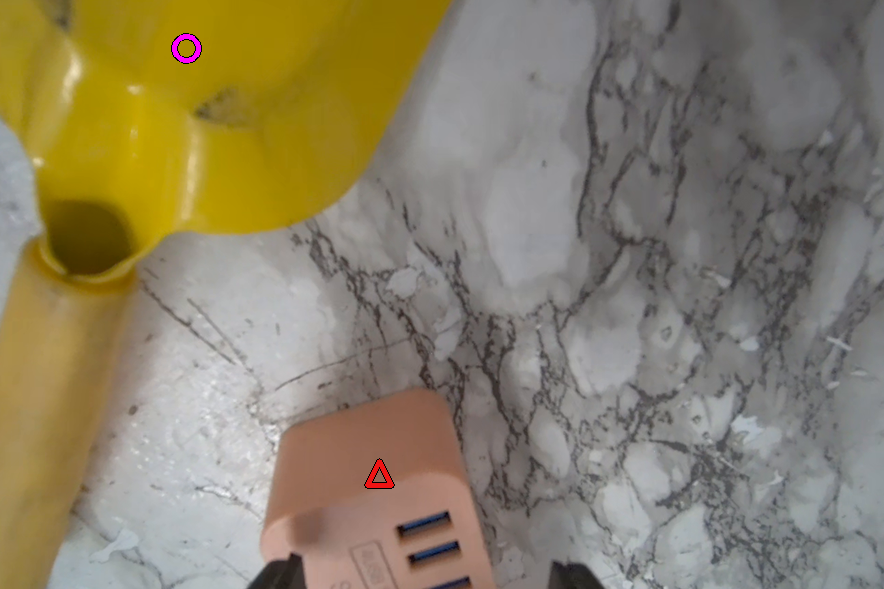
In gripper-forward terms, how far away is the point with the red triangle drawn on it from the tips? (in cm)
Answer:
1.5 cm
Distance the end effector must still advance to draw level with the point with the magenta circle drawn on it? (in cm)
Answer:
1.2 cm
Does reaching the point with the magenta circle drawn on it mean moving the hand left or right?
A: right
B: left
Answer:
B
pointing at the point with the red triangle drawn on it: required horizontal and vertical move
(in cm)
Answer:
Left: 1.0 cm, up: 1.4 cm
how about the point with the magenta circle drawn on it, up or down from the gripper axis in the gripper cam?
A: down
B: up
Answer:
B
